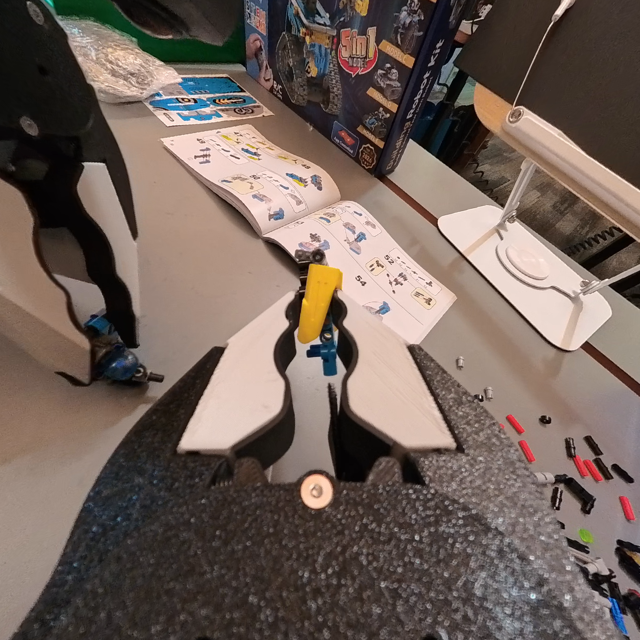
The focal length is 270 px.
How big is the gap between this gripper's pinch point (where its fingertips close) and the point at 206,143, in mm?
301

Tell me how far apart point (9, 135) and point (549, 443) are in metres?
0.38

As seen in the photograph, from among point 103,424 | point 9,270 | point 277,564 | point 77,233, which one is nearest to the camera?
point 277,564

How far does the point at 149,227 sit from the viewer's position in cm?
24.7

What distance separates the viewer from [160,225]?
0.25 metres

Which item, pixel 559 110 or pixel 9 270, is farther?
pixel 559 110

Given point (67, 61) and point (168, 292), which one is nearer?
point (67, 61)

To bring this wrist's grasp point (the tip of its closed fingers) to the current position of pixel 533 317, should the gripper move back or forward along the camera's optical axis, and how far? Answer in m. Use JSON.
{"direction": "forward", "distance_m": 0.160}

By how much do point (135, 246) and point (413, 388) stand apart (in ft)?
0.56

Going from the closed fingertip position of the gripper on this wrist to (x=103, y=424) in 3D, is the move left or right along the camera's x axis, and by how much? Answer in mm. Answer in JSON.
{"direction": "left", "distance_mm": 129}

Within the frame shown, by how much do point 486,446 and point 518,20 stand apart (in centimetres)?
38.5

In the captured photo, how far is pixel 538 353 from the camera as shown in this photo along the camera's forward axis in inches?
11.32

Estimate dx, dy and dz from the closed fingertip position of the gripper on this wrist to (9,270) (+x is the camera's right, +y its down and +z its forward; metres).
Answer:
(-0.114, -0.003, -0.053)

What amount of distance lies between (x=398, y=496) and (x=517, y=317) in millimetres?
339

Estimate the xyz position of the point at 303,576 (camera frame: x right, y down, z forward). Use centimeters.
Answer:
(-0.3, 3.9, 4.1)

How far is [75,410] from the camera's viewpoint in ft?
0.53

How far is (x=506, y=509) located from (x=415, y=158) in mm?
537

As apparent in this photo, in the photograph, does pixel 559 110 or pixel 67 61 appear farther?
pixel 559 110

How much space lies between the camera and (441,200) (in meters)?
0.41

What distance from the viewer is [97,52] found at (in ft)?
0.98

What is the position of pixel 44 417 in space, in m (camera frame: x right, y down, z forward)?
(-0.160, 0.057, 0.156)

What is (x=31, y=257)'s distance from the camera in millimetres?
106

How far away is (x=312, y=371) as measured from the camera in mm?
213

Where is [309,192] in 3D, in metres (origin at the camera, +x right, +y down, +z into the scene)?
(-0.012, -0.146, 0.308)

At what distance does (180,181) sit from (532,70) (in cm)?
35.5

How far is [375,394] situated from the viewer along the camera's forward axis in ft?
0.25

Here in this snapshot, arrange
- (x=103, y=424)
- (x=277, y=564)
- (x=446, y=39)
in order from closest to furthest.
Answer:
(x=277, y=564) < (x=103, y=424) < (x=446, y=39)
